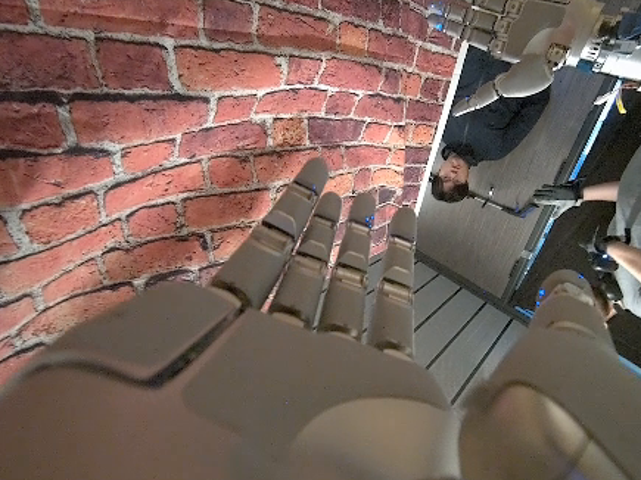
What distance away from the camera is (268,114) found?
2.436 ft

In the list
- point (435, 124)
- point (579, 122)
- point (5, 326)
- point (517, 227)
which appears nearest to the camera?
point (5, 326)

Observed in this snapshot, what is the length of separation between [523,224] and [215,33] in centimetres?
223.7

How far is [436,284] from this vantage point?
2275 millimetres

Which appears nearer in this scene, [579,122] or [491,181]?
[579,122]

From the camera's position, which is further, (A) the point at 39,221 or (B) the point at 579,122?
(B) the point at 579,122

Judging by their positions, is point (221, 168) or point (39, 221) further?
point (221, 168)

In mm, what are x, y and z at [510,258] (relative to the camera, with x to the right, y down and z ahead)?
(1415, 125, 2256)

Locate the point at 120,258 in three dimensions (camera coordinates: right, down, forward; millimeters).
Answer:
(-384, 36, 701)

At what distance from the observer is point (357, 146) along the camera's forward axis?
37.19 inches

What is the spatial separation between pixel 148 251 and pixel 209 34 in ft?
1.291

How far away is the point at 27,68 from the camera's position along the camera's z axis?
49.4 centimetres

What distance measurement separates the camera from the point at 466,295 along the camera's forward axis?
221.7 cm

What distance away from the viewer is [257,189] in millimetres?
767

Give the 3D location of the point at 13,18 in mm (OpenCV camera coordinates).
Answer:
(-369, -249, 475)

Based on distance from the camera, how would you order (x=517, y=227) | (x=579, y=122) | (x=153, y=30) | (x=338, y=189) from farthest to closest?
(x=517, y=227) → (x=579, y=122) → (x=338, y=189) → (x=153, y=30)

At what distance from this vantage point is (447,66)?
107.1 centimetres

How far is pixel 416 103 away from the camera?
40.91 inches

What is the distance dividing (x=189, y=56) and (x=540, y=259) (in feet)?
7.456

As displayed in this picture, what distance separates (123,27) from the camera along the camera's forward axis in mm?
524

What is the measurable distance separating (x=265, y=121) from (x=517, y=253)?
7.083 feet

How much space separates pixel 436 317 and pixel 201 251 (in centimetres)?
174.1

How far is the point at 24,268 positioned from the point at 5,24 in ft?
1.020
